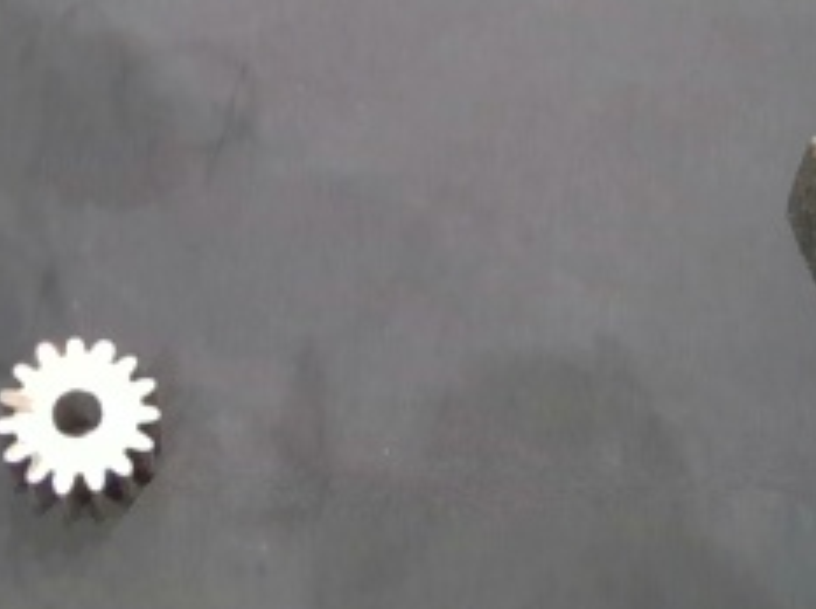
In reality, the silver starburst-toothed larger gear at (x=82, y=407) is 48 mm wide.
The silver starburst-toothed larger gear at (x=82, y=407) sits 363 mm from the camera.
